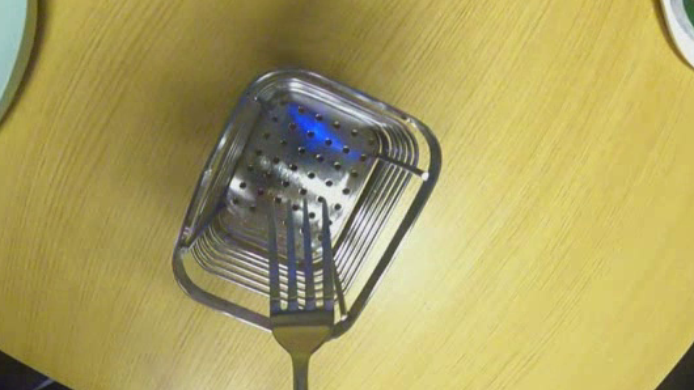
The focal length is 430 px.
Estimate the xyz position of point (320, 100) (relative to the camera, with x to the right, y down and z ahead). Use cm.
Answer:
(-1.4, -6.0, 23.0)

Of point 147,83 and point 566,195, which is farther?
point 566,195

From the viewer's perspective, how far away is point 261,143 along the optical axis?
0.234 meters

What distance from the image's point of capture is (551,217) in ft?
0.866

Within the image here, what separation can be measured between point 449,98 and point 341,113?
6.6cm

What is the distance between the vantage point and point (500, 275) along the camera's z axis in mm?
268

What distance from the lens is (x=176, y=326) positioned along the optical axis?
0.252 meters

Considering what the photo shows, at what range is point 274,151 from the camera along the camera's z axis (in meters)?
0.236

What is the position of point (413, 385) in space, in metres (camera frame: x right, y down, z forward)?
(0.051, 0.154, 0.277)

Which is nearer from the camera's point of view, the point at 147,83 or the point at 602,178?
the point at 147,83

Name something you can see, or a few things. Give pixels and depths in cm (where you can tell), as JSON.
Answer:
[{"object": "round wooden table", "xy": [574, 220], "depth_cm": 26.6}, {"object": "wire cutlery holder", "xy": [377, 148]}, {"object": "metal fork", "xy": [299, 292]}]

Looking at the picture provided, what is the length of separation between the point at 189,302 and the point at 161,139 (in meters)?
0.119

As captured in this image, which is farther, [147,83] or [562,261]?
[562,261]

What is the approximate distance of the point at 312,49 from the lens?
235 millimetres

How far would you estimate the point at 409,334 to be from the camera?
0.885 ft

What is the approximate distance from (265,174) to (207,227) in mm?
48

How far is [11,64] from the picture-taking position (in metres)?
0.206

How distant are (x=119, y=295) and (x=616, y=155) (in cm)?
35.6
